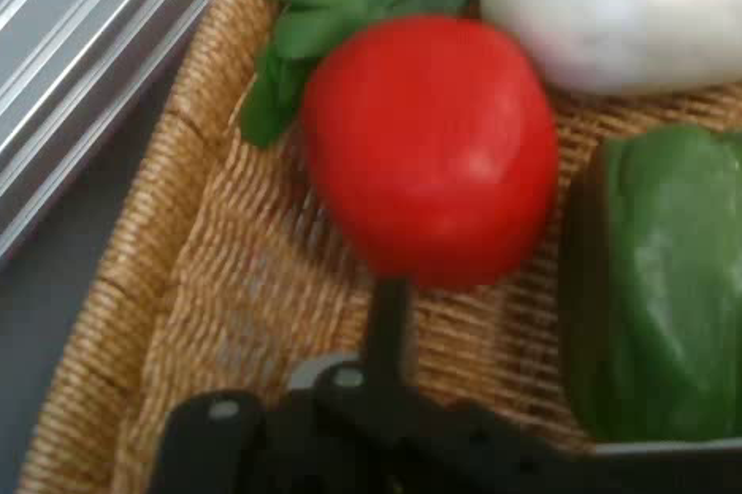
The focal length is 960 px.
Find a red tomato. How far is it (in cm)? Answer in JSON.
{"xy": [432, 133], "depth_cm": 23.9}
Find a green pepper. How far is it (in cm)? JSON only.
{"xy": [703, 236], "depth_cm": 21.8}
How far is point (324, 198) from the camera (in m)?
0.253
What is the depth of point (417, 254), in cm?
24.5
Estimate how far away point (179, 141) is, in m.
0.244
